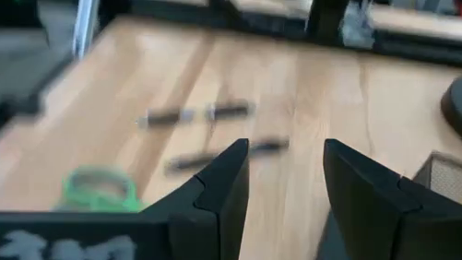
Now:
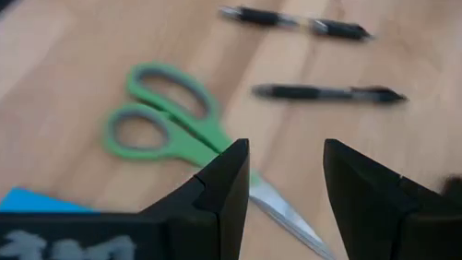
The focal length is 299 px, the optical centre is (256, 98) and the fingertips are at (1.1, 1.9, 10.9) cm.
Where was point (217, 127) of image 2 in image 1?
[136, 203]
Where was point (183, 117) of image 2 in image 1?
[107, 203]
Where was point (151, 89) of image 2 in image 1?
[82, 191]
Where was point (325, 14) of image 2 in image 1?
[217, 102]
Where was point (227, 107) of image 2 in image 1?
[143, 188]
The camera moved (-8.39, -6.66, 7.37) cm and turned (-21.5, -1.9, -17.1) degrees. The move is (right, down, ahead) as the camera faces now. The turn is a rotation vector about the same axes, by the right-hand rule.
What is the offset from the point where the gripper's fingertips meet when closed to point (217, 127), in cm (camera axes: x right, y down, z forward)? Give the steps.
Match in image 1: (136, 203)
Lens distortion: small
Corrected for the turn = (136, 203) rotated by (21.5, 1.9, 17.1) degrees = (143, 52)
Shift in y = 52 − 127 = -75 px
Pixels from centre = 52 − 98 = -46 px
Depth = (focal length × move down − pixels from centre × move ahead) ÷ shift = (299 × (-6.66) − (-46) × 7.37) ÷ (-75) = (-1991.34 − (-339.02)) ÷ (-75) = -1652.32 ÷ (-75) = 22.0 cm
Right of the camera = (x − centre x) × depth ÷ focal length = (217 − 256) × 22.0 ÷ 299 = -2.9 cm
Down from the camera = (y − centre y) × depth ÷ focal length = (127 − 98) × 22.0 ÷ 299 = 2.1 cm
Offset = (right, down, depth) − fingertips = (-2.9, 2.1, 22.0) − (1.1, 1.9, 10.9) = (-4.0, 0.2, 11.1) cm
Would closing now pinch that exact spot? no
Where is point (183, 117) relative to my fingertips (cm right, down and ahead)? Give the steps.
Match in image 1: (107, 203)
Lens distortion: small
Corrected for the turn = (107, 203) rotated by (21.5, 1.9, 17.1) degrees = (117, 44)
Shift in y = 44 − 117 = -73 px
Pixels from centre = 44 − 98 = -54 px
Depth = (focal length × move down − pixels from centre × move ahead) ÷ shift = (299 × (-6.66) − (-54) × 7.37) ÷ (-73) = (-1991.34 − (-397.98)) ÷ (-73) = -1593.36 ÷ (-73) = 21.8 cm
Right of the camera = (x − centre x) × depth ÷ focal length = (183 − 256) × 21.8 ÷ 299 = -5.3 cm
Down from the camera = (y − centre y) × depth ÷ focal length = (117 − 98) × 21.8 ÷ 299 = 1.4 cm
Offset = (right, down, depth) − fingertips = (-5.3, 1.4, 21.8) − (1.1, 1.9, 10.9) = (-6.4, -0.5, 10.9) cm
Would closing now pinch that exact spot? no
